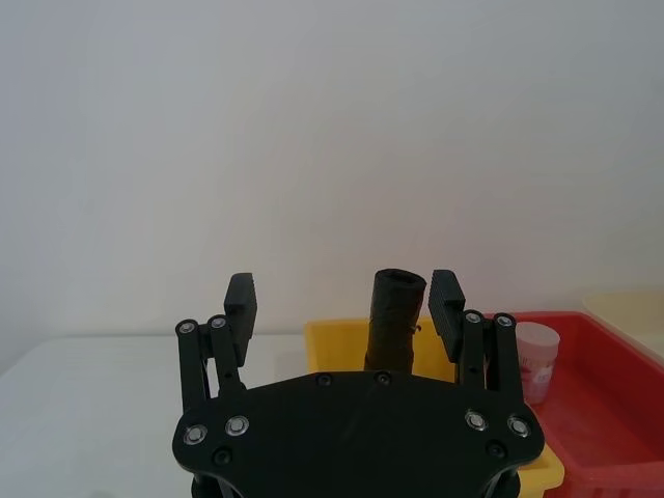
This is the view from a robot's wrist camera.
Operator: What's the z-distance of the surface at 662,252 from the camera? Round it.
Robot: roughly 65cm
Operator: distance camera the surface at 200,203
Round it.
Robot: roughly 54cm
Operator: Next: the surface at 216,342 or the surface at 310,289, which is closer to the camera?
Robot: the surface at 216,342
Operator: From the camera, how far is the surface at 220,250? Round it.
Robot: roughly 57cm
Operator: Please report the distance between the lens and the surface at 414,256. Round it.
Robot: roughly 58cm
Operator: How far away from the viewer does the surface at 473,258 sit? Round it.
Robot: roughly 59cm
